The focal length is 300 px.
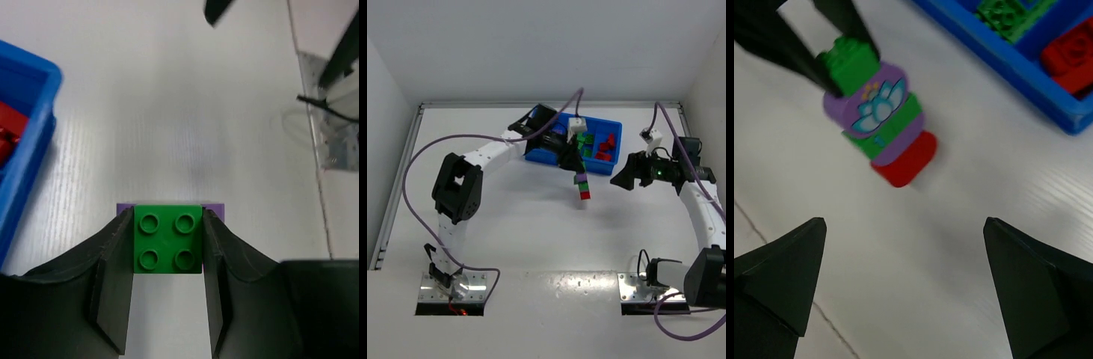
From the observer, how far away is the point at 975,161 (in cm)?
32.2

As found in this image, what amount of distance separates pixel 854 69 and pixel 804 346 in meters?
0.374

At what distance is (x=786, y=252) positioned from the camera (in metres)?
0.101

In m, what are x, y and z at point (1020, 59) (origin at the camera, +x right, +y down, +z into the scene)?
(0.083, -0.093, 0.230)

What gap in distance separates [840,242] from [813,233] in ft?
0.889

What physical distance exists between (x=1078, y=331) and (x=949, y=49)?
0.339 metres

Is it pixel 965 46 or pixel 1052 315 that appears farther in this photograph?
pixel 965 46

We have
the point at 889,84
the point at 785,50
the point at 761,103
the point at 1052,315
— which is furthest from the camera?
the point at 761,103

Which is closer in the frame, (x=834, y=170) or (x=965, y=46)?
(x=965, y=46)

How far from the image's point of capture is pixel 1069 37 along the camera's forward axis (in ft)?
0.897

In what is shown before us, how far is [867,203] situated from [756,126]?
0.263 m

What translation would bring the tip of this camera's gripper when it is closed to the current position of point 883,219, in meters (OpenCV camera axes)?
(-0.033, 0.026, 0.216)

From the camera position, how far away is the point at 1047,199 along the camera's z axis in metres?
0.287

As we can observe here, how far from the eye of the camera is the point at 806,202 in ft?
1.385

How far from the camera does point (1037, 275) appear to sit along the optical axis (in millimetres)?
91

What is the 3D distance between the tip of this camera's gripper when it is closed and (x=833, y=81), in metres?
0.109

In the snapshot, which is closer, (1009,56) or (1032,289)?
(1032,289)

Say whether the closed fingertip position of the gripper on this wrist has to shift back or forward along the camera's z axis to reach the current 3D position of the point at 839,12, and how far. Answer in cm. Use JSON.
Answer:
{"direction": "forward", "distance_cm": 3.9}

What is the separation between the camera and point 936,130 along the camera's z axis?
34.6 centimetres

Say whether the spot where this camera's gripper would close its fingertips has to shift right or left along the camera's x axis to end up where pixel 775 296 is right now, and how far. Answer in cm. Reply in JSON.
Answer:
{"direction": "left", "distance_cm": 4.0}

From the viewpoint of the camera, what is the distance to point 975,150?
32.3 centimetres

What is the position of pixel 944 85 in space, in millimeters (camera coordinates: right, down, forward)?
(36, -110, 347)

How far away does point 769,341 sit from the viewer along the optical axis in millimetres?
88

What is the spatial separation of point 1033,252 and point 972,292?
0.758ft

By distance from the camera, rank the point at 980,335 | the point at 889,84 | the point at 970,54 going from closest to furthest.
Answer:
the point at 889,84, the point at 980,335, the point at 970,54

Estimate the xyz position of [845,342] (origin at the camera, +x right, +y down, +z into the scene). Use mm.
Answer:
(-87, 208, 369)

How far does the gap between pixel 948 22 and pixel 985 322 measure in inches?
12.89
